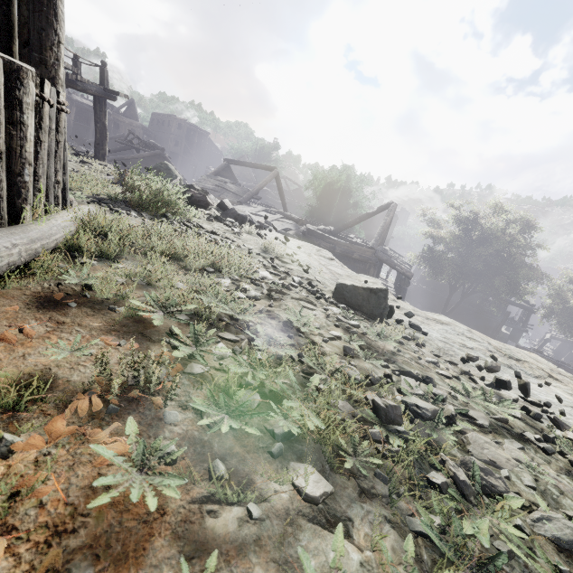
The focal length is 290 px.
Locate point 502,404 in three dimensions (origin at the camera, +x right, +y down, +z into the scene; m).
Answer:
(1.50, 0.82, 2.01)

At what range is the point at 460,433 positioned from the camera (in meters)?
1.59

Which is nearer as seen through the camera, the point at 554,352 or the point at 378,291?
the point at 378,291

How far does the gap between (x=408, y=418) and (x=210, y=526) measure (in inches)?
43.1

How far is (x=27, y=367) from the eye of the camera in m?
1.10

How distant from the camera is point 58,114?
2.47 m

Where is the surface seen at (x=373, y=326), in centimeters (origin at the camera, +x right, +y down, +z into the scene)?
(89, 41, 295)

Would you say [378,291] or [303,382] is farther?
[378,291]

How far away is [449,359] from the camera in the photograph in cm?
322

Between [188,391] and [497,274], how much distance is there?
99.5 feet

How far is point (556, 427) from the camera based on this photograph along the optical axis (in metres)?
2.20

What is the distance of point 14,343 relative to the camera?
45.9 inches

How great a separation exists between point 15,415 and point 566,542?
1975 mm

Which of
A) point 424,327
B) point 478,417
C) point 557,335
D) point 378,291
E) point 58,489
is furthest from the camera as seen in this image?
point 557,335

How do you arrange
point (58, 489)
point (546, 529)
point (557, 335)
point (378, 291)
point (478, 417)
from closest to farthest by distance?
1. point (58, 489)
2. point (546, 529)
3. point (478, 417)
4. point (378, 291)
5. point (557, 335)

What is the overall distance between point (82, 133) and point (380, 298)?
54475 mm

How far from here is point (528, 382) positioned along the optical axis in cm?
227

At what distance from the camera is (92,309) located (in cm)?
159

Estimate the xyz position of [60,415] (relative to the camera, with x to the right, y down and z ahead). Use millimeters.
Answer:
(-729, 414, 929)

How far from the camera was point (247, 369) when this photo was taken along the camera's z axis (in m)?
1.44

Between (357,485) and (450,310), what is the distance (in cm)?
3262

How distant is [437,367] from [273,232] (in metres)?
6.28
